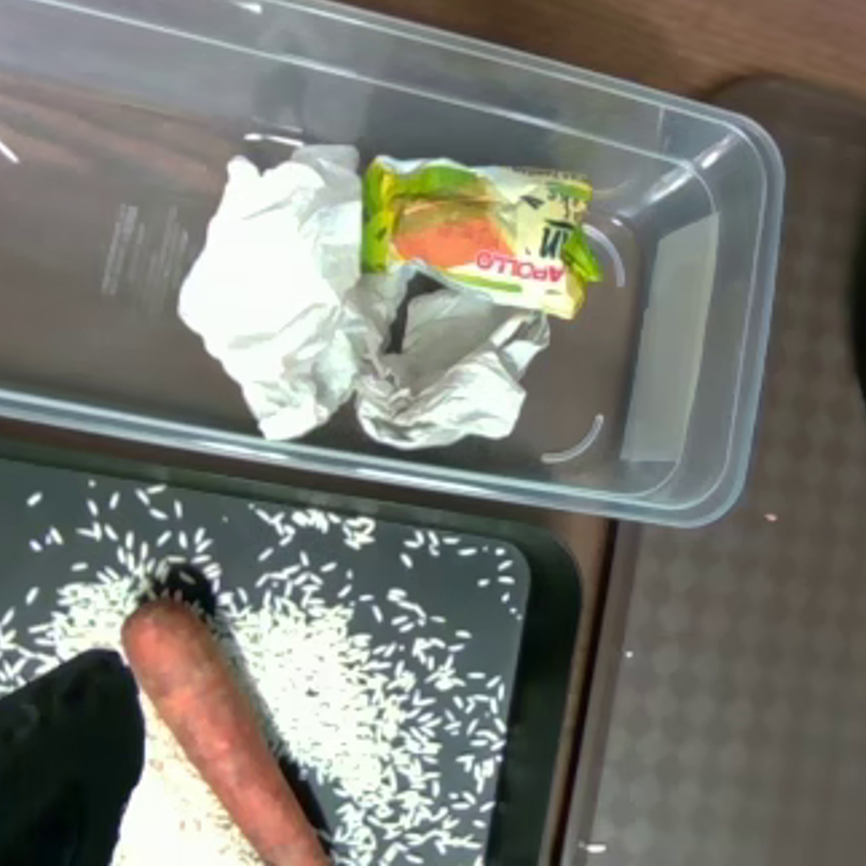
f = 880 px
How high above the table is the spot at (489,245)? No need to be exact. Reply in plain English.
Relative to the table, the height of the spot at (489,245) is 5 cm.

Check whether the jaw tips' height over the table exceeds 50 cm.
No.

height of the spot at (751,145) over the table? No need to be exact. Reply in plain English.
Relative to the table, the height of the spot at (751,145) is 10 cm.

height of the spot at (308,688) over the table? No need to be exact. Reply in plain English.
Relative to the table, the height of the spot at (308,688) is 0 cm.

